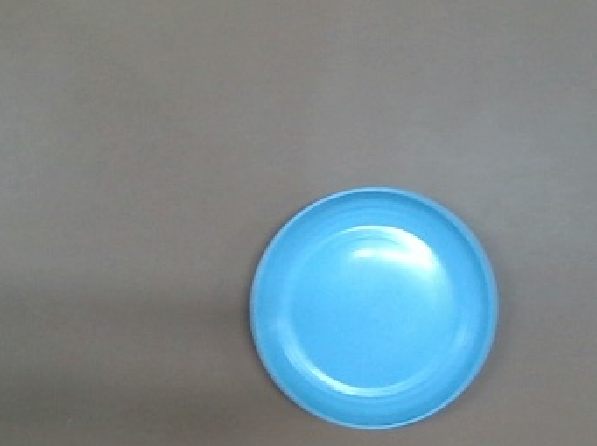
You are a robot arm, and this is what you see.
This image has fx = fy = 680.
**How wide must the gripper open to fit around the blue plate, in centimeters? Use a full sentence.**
In reality, the blue plate is 19.9 centimeters wide.

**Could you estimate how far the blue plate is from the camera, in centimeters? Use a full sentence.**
By my estimate, the blue plate is 56.6 centimeters from the camera.

